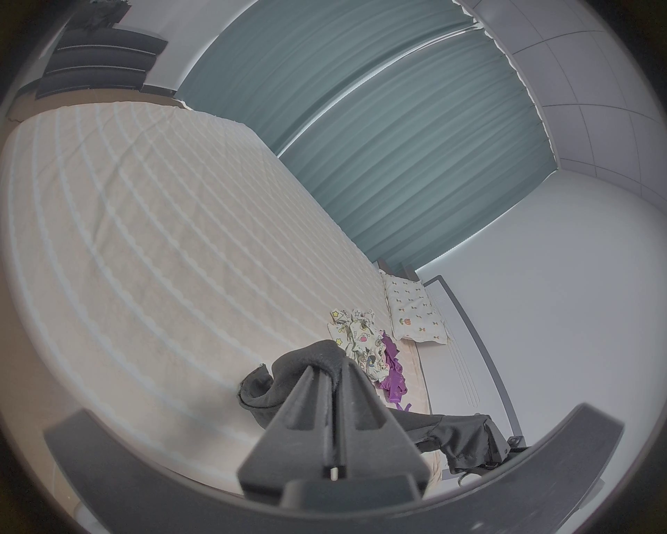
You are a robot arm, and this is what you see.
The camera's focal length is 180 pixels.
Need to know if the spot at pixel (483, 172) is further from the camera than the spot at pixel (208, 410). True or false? true
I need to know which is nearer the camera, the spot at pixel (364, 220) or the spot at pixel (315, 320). the spot at pixel (315, 320)
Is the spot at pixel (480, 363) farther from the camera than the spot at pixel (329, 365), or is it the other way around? the spot at pixel (480, 363)
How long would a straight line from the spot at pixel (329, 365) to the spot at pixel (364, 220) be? 171.8 centimeters
